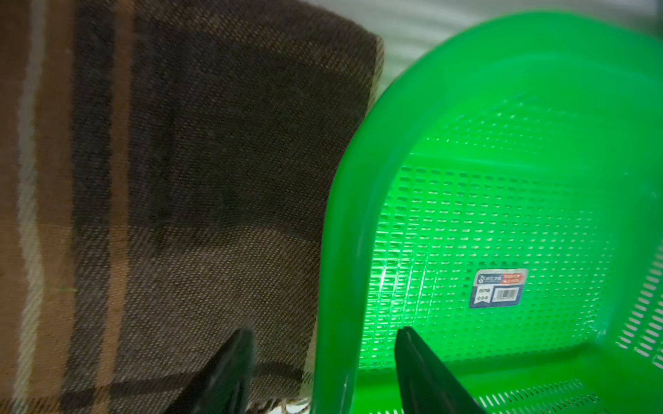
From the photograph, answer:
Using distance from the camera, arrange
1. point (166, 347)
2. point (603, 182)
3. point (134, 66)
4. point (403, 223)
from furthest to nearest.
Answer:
point (603, 182) > point (403, 223) > point (166, 347) > point (134, 66)

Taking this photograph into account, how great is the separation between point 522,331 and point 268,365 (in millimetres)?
249

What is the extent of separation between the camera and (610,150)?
188 mm

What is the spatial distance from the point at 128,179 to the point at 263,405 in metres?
0.16

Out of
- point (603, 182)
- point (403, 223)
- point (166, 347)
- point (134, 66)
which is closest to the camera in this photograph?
point (134, 66)

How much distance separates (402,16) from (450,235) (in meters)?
0.15

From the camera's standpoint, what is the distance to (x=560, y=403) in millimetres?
234

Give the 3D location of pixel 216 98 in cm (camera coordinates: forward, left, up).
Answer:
(11.2, 5.5, 4.8)

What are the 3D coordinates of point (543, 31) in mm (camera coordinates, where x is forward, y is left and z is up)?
(76, -67, 52)

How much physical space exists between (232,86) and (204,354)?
5.63 inches

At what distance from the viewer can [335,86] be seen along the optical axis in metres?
0.13

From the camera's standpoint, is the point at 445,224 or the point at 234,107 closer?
the point at 234,107

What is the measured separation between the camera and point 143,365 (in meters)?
0.13

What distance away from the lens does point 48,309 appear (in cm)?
11.0

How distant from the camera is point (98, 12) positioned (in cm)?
9.1

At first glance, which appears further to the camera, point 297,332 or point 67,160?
point 297,332

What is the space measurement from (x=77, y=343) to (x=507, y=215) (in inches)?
11.71

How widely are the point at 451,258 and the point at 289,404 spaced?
0.17 m

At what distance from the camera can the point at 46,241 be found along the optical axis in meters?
0.10

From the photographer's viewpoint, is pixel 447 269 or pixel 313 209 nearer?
pixel 313 209

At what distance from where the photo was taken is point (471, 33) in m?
0.07

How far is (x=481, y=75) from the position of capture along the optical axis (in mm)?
79

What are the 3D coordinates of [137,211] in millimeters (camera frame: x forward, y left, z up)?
(115, 94, -2)
